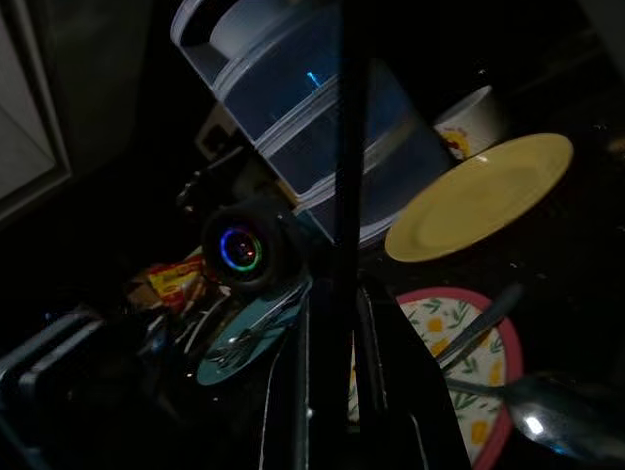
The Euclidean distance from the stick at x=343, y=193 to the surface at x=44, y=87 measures 38.5 inches.
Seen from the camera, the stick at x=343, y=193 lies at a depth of 2.9 inches.
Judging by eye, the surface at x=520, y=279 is 13.1 inches from the camera.
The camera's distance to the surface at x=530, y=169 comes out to 17.2 inches.
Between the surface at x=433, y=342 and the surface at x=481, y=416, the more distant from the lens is the surface at x=433, y=342.
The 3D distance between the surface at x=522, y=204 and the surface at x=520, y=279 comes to 3.5 inches.
